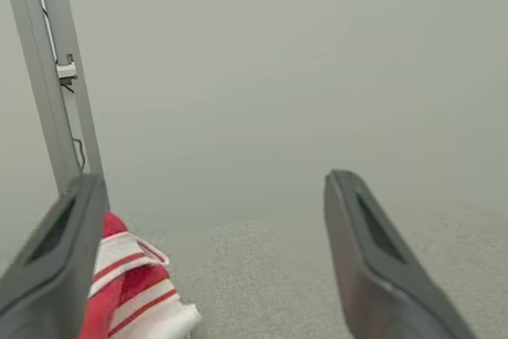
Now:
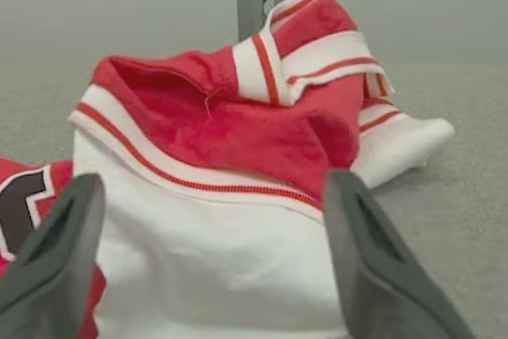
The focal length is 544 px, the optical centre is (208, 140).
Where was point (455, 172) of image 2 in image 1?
[215, 337]
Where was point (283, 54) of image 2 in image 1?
hidden
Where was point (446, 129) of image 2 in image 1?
[192, 314]
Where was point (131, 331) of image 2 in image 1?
out of view
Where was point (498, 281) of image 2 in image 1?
out of view
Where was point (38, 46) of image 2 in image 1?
out of view
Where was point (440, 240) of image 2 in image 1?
out of view
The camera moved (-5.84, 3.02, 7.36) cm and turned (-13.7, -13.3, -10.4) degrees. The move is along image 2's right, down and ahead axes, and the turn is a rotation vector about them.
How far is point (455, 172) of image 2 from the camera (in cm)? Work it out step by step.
Match in image 1: (215, 337)
Lens distortion: small
With the camera's turn undone = (215, 337) rotated by (13.7, 13.3, 10.4) degrees = (316, 212)
Shift in x = 316 - 455 = -139 px
Pixels from centre = 316 - 208 = 108 px
Depth = (focal length * move right - pixels from centre * move ahead) / shift = (544 * (-5.84) - 108 * 7.36) / (-139) = (-3176.96 - 794.88) / (-139) = -3971.84 / (-139) = 28.6 cm
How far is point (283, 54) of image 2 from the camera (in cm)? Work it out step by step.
Match in image 1: hidden, so can't triangulate
Depth by eye ~ 24.2 cm
